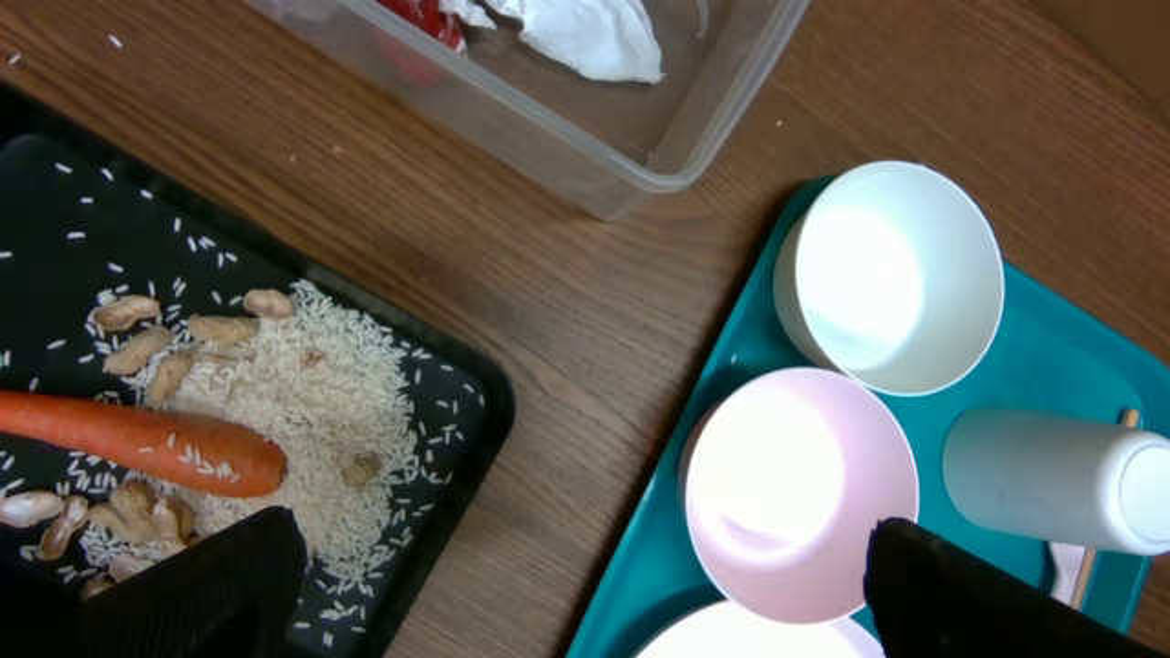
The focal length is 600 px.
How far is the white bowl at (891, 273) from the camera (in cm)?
32.5
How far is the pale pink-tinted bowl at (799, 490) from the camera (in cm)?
29.2
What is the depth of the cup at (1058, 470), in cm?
31.0
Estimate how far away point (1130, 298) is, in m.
0.39
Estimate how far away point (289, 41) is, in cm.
29.6
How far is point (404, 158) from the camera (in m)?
0.30
